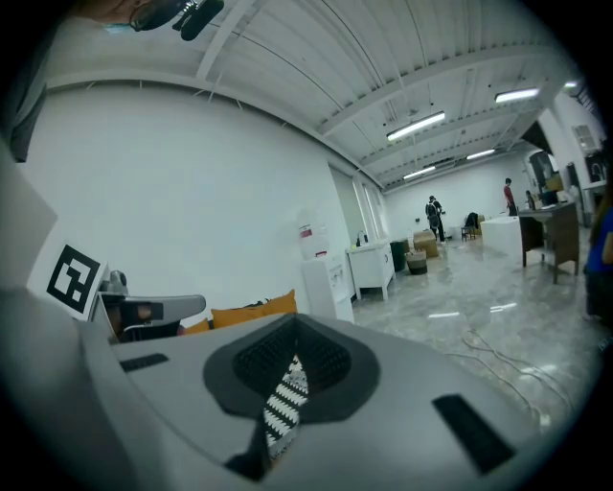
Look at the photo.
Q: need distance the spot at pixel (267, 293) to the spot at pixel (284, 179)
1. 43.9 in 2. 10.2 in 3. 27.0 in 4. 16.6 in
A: 1
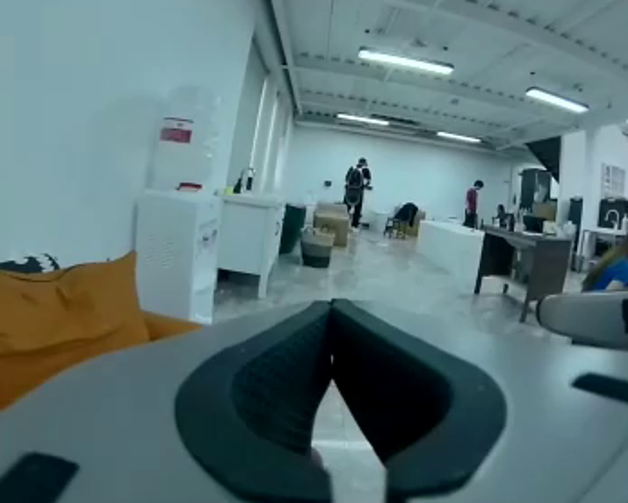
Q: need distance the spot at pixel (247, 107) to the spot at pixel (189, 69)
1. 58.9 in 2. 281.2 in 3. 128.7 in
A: 1
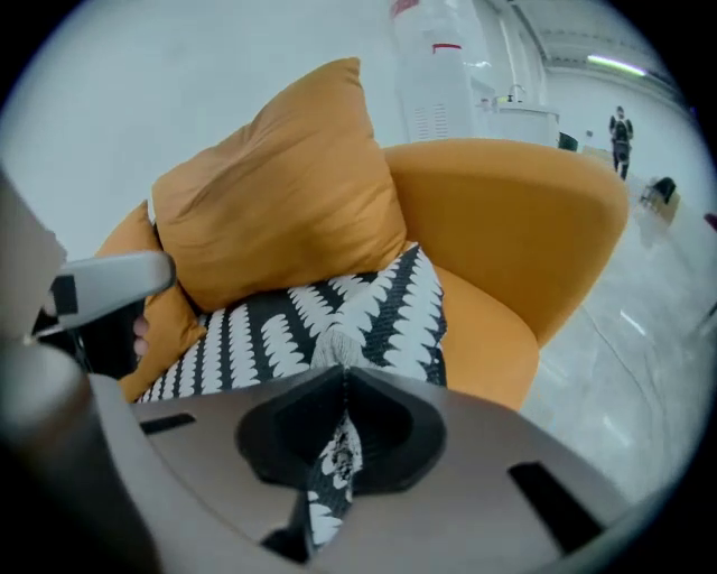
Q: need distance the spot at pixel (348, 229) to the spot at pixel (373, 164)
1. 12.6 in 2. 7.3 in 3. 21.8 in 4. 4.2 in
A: 4
